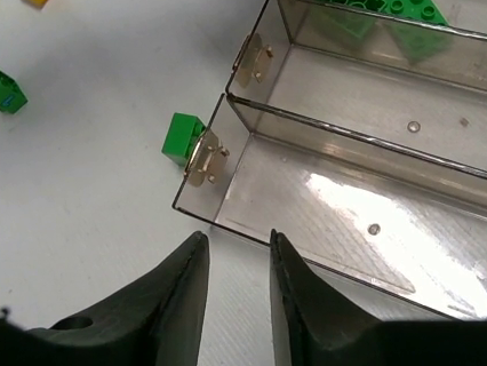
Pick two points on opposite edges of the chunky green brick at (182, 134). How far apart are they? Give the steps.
True size ≈ 3.5 cm
Edge pixels: (170, 158), (192, 116)
Apparent size = √((192 − 170)² + (158 − 116)²) = 47 px
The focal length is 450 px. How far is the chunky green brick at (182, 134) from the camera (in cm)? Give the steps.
Depth = focal length × true size / apparent size = 450 × 3.5 / 47 = 33.5 cm
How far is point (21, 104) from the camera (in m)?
0.403
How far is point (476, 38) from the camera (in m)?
0.259
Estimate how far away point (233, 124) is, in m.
0.306
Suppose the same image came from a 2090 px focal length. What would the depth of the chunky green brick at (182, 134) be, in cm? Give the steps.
Depth = focal length × true size / apparent size = 2090 × 3.5 / 47 = 155.6 cm
